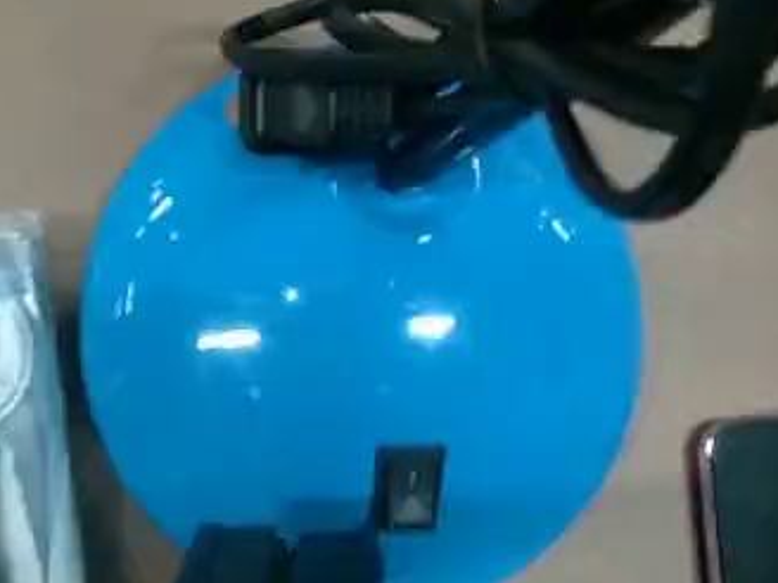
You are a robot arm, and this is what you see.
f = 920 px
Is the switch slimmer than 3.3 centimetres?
yes
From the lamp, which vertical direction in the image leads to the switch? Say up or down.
down
